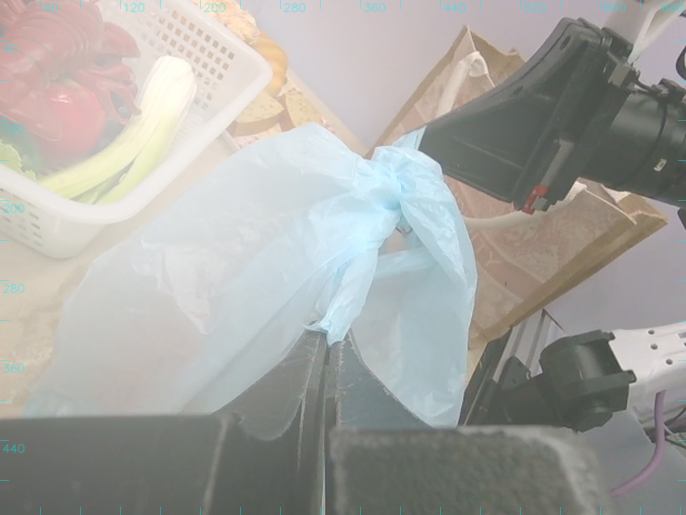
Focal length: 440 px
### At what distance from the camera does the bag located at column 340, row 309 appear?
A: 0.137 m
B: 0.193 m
A: 0.137 m

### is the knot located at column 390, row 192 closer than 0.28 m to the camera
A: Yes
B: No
A: Yes

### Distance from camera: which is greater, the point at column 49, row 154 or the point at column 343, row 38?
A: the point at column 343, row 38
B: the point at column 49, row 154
A: the point at column 343, row 38

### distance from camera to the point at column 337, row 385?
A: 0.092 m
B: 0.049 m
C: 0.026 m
A: 0.092 m

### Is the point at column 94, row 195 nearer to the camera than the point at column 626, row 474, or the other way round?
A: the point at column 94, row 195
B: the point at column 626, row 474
A: the point at column 94, row 195

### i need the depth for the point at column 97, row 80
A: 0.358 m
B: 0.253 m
A: 0.358 m

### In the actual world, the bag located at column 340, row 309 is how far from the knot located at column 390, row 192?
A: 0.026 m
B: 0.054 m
B: 0.054 m

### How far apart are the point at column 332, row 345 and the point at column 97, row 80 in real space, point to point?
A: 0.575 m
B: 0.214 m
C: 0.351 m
C: 0.351 m

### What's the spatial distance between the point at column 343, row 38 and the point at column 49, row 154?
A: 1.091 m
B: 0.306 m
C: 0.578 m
C: 0.578 m

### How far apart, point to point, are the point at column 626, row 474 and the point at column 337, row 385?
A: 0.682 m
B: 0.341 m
A: 0.682 m

